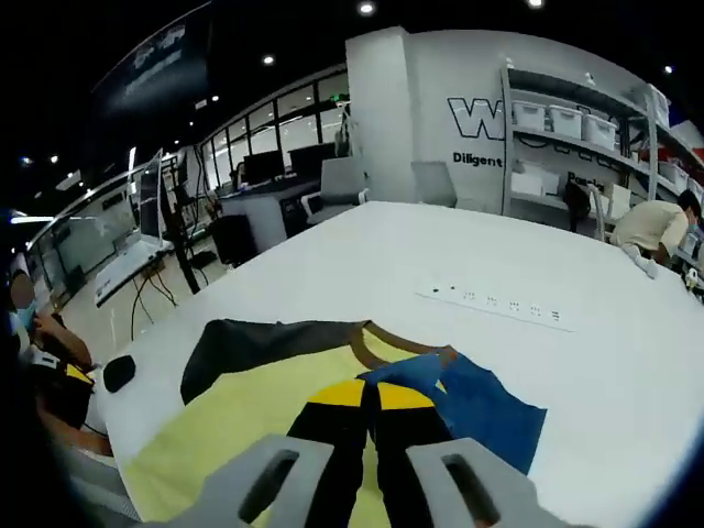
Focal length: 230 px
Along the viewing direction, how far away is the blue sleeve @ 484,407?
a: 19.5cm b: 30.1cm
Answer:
a
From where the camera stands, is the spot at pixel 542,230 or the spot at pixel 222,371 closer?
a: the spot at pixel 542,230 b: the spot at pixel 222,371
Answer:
b
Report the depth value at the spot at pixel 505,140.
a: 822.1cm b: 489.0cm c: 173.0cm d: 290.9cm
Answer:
c
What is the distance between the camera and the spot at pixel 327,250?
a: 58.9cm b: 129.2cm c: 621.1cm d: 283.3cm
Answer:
a
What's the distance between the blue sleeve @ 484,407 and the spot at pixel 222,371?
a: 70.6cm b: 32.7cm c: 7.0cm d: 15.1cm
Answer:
b
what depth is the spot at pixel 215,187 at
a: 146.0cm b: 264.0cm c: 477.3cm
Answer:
c
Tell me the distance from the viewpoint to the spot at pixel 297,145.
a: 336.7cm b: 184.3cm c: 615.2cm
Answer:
a
